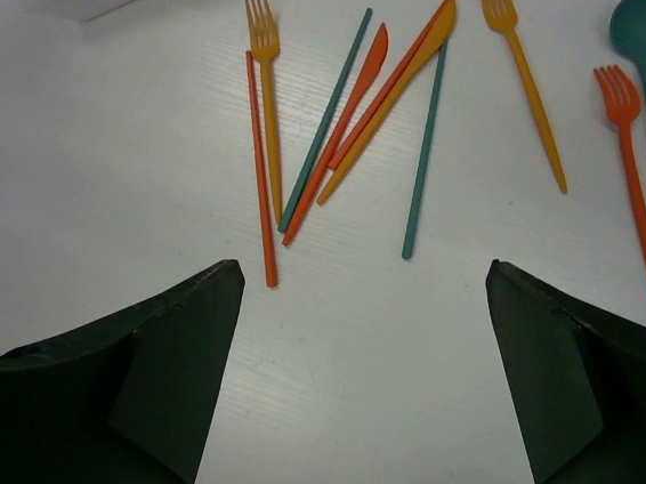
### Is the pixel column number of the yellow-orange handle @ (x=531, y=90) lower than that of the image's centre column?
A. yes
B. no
B.

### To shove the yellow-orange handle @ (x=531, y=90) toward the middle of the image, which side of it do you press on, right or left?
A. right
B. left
A.

